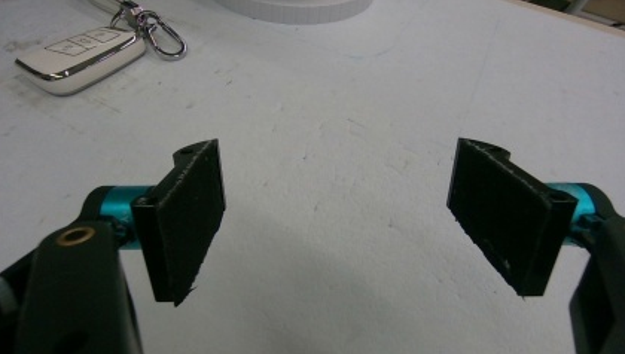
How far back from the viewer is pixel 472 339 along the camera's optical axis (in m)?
0.129

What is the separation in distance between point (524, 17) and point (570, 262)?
272mm

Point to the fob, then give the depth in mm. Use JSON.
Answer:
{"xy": [81, 58], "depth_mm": 191}

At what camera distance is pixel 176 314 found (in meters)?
0.125

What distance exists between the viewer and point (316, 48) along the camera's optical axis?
0.819 feet

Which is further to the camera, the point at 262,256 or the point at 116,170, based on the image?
the point at 116,170

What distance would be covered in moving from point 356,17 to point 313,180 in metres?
0.189

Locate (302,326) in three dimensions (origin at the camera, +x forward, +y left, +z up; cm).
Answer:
(12.7, 0.4, -5.9)

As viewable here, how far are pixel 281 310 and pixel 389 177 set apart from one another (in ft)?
0.292

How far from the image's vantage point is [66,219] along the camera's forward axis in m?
0.145

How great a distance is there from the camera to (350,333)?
0.127 m

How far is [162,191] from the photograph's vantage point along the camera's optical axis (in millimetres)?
74

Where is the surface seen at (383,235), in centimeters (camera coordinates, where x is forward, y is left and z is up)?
(15.5, -3.4, -2.8)

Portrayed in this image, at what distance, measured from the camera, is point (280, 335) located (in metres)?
0.124

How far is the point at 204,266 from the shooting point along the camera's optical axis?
137mm

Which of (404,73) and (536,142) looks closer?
(536,142)

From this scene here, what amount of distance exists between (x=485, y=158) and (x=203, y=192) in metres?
0.081
